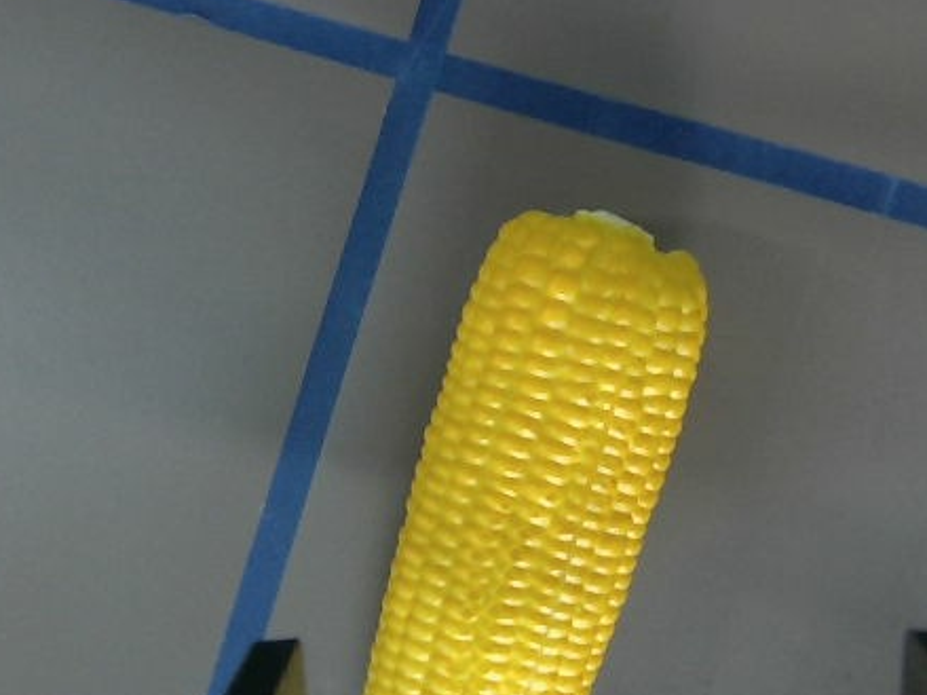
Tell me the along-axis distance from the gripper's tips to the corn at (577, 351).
3.5 centimeters along the approach axis.

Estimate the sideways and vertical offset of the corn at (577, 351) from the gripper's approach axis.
Move 0.1 centimeters left and 4.6 centimeters up.

